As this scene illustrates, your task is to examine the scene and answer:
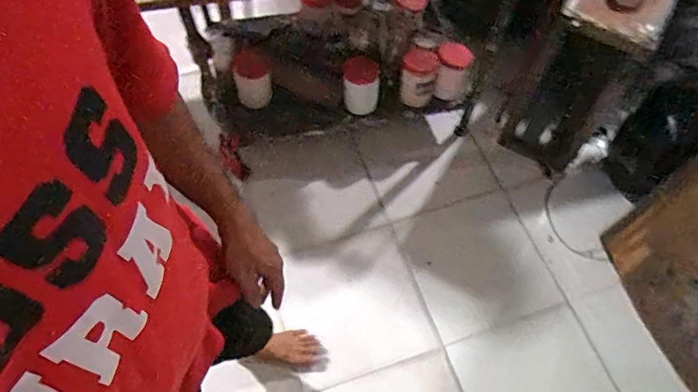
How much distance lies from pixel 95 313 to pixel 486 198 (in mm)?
1457

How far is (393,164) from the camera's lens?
161.9cm

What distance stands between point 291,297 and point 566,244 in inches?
34.33

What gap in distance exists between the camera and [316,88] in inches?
60.63

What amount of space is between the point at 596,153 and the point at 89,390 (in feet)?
5.765

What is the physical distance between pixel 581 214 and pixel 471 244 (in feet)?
1.256

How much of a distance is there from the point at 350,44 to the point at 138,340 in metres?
1.438

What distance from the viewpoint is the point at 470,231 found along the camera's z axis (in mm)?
1577

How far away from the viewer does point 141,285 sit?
333 mm

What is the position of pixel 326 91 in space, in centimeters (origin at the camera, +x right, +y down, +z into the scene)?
(-6.9, -32.1, 153.7)

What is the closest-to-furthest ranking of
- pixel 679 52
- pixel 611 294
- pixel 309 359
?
pixel 309 359 < pixel 611 294 < pixel 679 52

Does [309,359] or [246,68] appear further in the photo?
[246,68]

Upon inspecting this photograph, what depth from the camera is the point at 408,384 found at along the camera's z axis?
1330 mm

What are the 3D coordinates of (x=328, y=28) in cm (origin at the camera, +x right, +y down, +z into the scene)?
(-7.0, -56.3, 167.1)

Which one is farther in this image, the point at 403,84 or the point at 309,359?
the point at 403,84

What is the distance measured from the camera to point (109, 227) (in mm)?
283

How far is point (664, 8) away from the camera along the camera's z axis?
1.351 meters

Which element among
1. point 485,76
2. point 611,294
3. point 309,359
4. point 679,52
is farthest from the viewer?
point 679,52

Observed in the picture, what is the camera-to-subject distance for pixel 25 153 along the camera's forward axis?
228mm

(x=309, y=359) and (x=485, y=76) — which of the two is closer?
(x=309, y=359)

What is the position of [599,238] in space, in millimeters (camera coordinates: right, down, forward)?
(788, 132, 1563)

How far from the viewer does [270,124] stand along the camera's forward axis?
5.093 feet

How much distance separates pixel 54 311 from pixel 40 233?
5.5 centimetres
